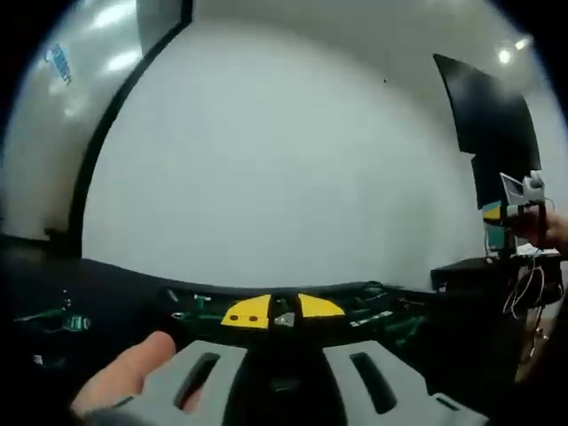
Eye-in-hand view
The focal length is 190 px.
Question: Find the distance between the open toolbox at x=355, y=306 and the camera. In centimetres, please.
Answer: 32.2 centimetres

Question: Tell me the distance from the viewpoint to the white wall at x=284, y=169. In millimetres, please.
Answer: 704 millimetres

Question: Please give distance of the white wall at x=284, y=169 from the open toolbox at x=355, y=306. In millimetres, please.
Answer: 541 millimetres

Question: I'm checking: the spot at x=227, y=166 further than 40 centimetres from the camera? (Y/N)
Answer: Y

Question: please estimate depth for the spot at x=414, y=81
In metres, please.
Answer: 1.240 metres

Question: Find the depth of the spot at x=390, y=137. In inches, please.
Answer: 38.7 inches

